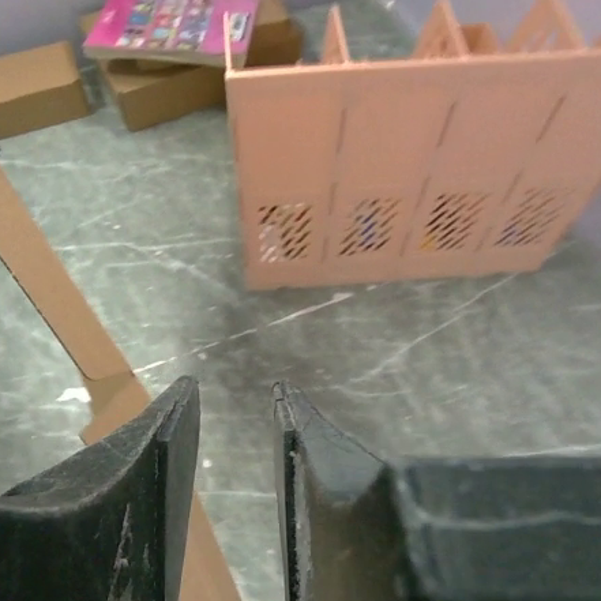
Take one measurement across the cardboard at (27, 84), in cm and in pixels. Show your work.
Real span ≈ 10.9 cm
Edge pixels: (19, 52), (39, 128)
Span in the image = sqrt((39 - 19)^2 + (128 - 52)^2) = 79 px
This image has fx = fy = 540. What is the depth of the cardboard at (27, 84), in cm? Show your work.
Distance from the camera = focal length * real span / span in the image = 540 * 10.9 / 79 = 74.5 cm
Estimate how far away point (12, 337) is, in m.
0.578
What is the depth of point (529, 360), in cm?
54.7
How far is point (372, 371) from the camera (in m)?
0.547
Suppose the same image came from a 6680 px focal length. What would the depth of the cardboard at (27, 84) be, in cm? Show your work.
Distance from the camera = focal length * real span / span in the image = 6680 * 10.9 / 79 = 921.7 cm
